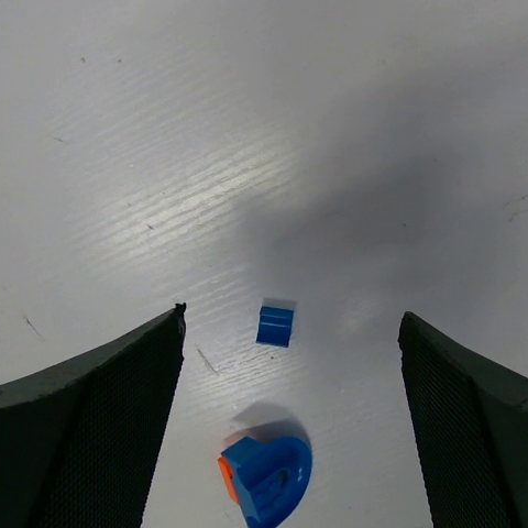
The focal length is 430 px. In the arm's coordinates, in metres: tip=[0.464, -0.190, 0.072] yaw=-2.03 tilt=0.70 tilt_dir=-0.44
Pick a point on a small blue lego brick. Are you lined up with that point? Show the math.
Small blue lego brick: pixel (276, 319)
Going straight down, the gripper lands at: (298, 281)
Error right in the image ≈ -0.010 m
Error up in the image ≈ -0.018 m
Image right, in the arm's axes = (cos(yaw), sin(yaw)) = (cos(-2.03), sin(-2.03)) = (-0.443, -0.896)
Image up, in the arm's axes = (-sin(yaw), cos(yaw)) = (0.896, -0.443)
Move = error right · image right + error up · image up = -0.010 · (-0.443, -0.896) + (-0.018) · (0.896, -0.443) = (-0.012, 0.017) m
New position = tip + move = (0.464, -0.190) + (-0.012, 0.017) = (0.452, -0.173) m
Distance to move = √((-0.012)² + 0.017²) = 0.021 m
Lined up (within 0.02 m)? 0.021 ≥ 0.02, so no
